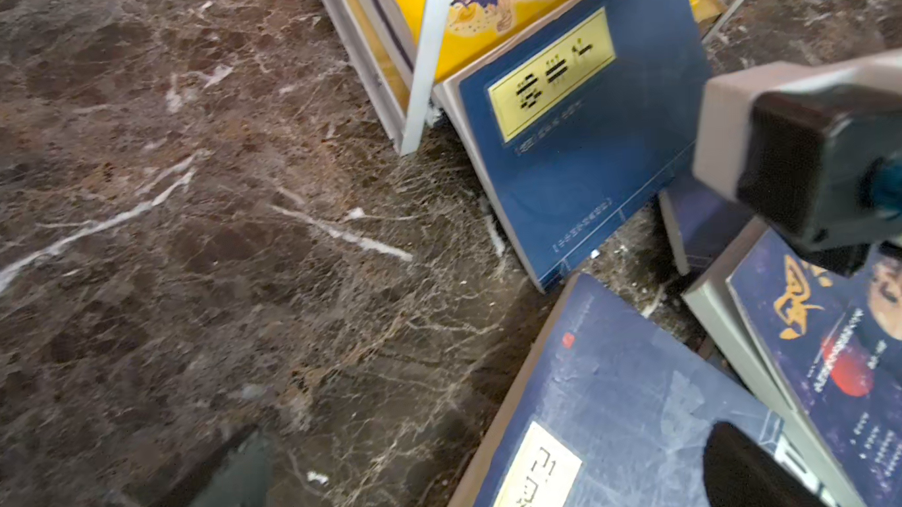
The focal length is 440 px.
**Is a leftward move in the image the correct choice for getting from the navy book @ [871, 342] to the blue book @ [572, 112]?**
yes

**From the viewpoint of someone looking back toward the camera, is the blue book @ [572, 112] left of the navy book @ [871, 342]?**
no

